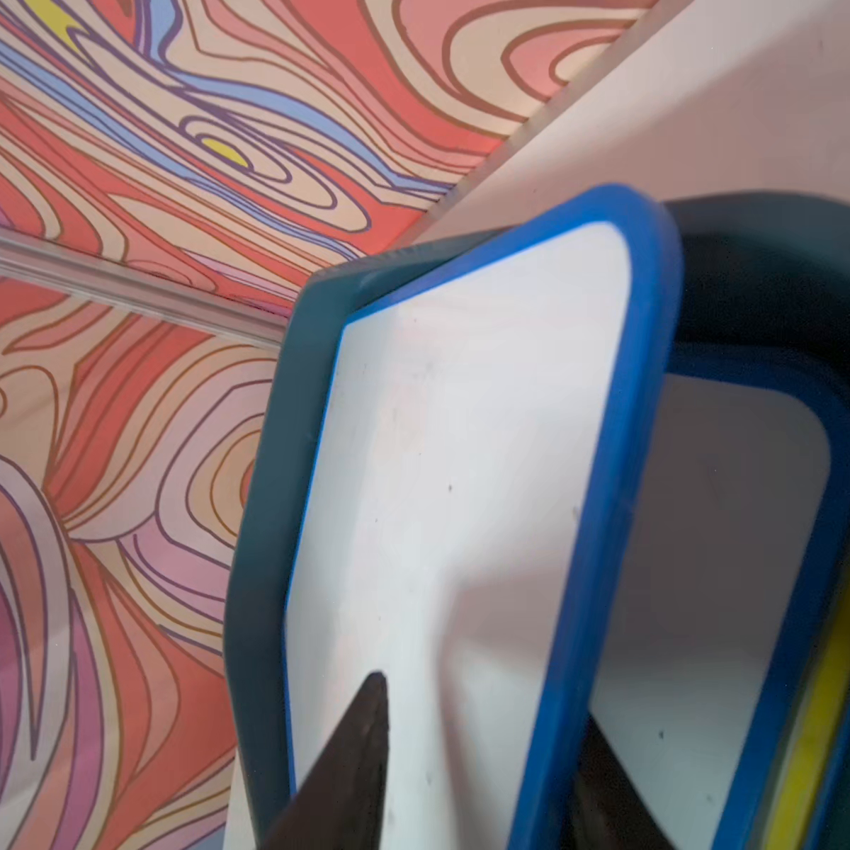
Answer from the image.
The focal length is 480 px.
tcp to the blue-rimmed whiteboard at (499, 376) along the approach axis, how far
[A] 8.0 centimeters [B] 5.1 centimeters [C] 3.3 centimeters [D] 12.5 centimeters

C

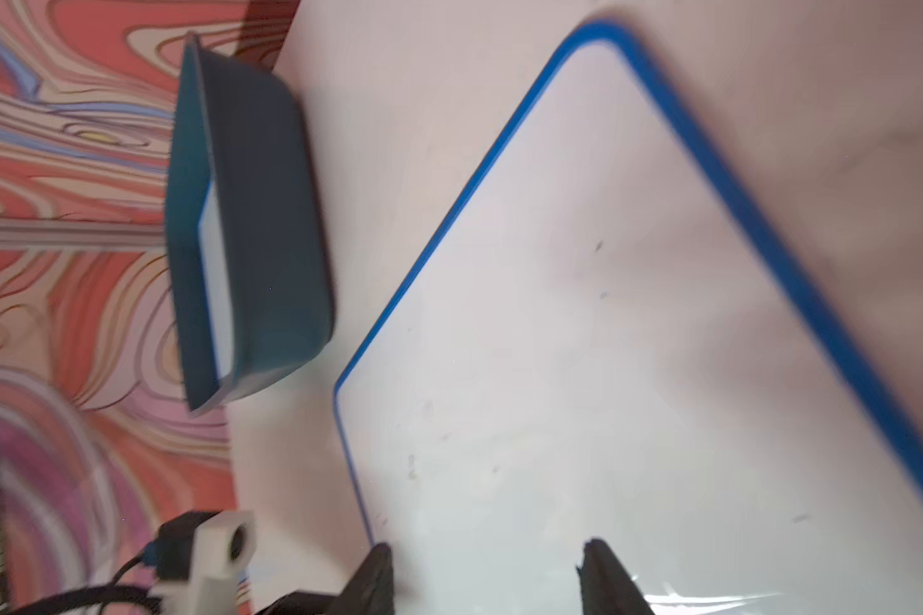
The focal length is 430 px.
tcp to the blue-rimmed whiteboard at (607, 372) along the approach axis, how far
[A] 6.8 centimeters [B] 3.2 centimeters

A

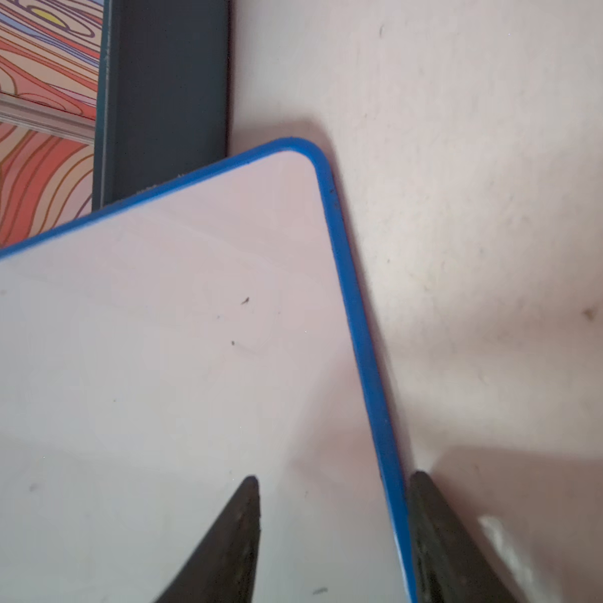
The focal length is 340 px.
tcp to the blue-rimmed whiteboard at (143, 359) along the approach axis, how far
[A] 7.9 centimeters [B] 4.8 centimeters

B

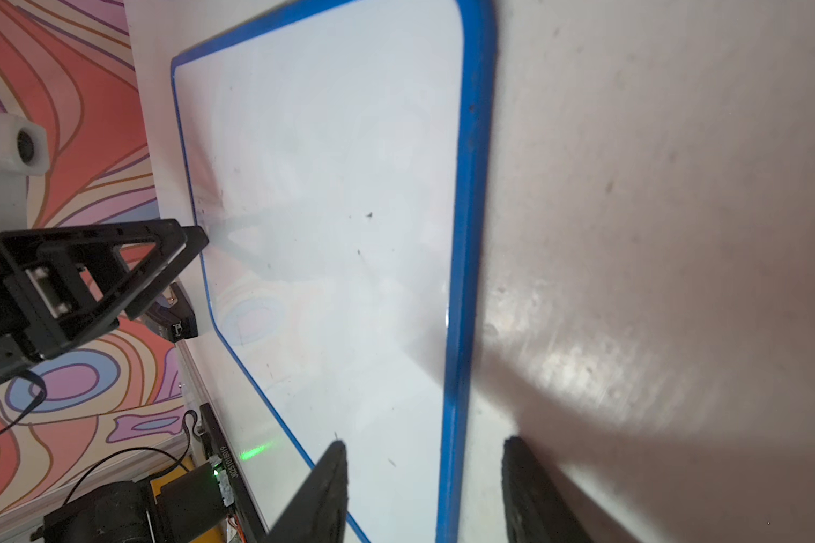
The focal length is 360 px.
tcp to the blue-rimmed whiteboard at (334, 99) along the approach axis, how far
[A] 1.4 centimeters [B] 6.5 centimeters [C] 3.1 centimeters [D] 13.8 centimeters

B

